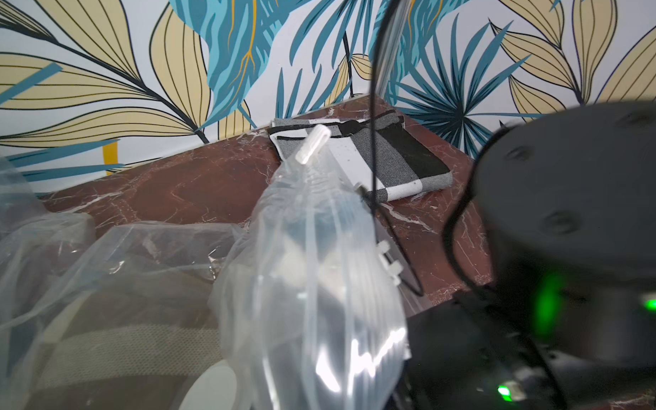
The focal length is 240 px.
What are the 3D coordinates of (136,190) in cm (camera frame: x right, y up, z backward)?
(-30.0, 2.1, -37.5)

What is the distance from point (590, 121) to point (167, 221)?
0.422 meters

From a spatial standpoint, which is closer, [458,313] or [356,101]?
[458,313]

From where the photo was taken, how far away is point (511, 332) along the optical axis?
4.16 inches

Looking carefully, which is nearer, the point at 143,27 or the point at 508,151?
the point at 508,151

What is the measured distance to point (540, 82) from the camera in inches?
18.94

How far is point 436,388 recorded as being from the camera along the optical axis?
10.9 centimetres

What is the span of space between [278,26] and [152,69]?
0.235 meters

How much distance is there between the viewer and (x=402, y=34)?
0.653m

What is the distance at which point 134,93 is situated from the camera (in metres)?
0.370

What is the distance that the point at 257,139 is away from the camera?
50.1cm

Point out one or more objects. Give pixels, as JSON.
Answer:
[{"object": "white zip slider", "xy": [312, 143]}]

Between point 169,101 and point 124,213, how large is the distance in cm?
18.8

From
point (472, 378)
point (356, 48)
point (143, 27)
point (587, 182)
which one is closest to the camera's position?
point (587, 182)

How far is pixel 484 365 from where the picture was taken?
10.5 centimetres

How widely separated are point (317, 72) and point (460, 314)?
592mm

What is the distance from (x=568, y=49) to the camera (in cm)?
43.2

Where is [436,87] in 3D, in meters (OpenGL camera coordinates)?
(0.293, 0.298, -0.642)
